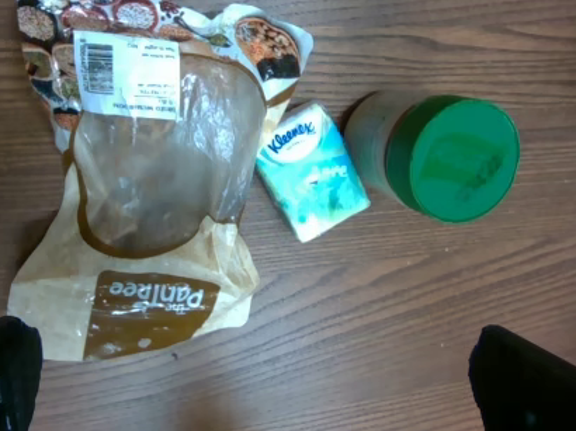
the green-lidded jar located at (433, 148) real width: 6.1 centimetres.
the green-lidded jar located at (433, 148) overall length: 9.4 centimetres.
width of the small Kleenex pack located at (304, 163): 5.3 centimetres.
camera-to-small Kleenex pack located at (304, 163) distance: 27.5 centimetres.
